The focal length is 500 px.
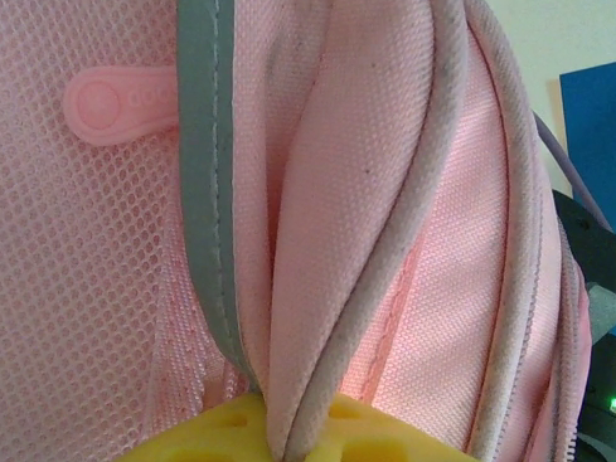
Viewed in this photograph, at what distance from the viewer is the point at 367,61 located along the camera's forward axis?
0.081m

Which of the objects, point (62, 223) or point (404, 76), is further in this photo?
point (62, 223)

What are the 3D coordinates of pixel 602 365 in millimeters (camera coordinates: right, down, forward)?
(153, 70, 263)

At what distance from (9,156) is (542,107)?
686mm

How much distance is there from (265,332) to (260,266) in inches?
0.45

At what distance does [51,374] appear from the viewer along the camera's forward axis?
10.5cm

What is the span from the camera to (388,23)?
0.264 feet

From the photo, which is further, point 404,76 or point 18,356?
point 18,356

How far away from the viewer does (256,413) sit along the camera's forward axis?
8.0cm

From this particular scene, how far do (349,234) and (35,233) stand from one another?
0.243 feet

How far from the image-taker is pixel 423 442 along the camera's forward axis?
71 millimetres

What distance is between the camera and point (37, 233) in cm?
10.7

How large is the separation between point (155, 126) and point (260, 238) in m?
0.037

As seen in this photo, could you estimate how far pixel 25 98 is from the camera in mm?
107

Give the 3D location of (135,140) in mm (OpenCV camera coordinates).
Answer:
(-37, -20, 105)

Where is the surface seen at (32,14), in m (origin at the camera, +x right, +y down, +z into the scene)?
(-0.061, -0.048, 0.106)

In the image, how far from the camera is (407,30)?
0.079 metres

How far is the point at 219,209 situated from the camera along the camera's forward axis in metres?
0.083

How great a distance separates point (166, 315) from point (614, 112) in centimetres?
67.7

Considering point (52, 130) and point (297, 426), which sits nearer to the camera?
point (297, 426)

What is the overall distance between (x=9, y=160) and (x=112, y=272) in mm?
34
